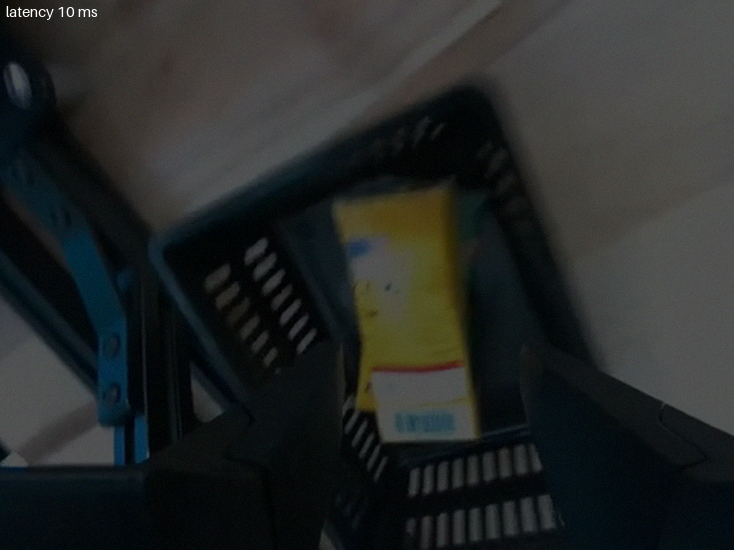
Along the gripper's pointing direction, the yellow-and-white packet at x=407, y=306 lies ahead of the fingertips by 58 millimeters.
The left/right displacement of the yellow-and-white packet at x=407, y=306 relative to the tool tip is 2 millimeters to the left.
